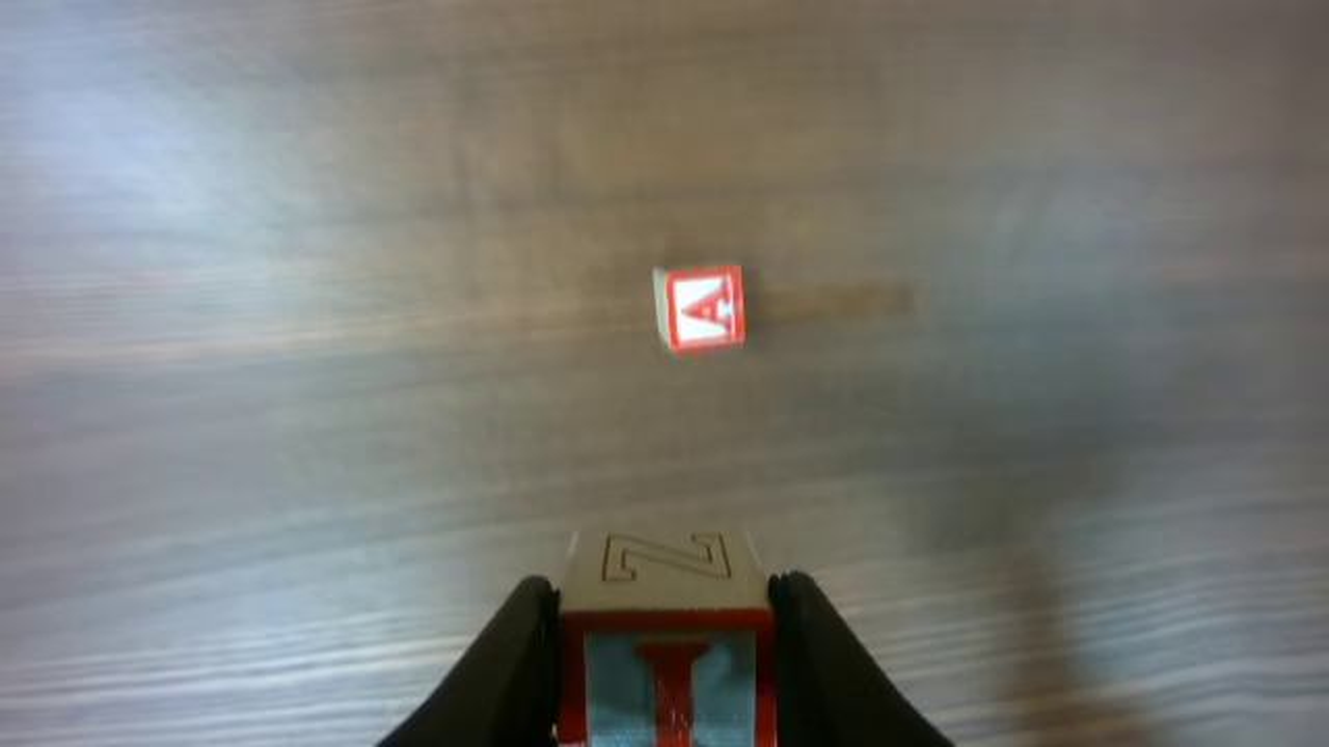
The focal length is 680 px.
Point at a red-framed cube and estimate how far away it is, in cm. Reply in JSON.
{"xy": [667, 623], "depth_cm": 8.0}
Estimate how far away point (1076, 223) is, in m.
0.307
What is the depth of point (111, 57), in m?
0.238
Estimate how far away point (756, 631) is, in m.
0.081
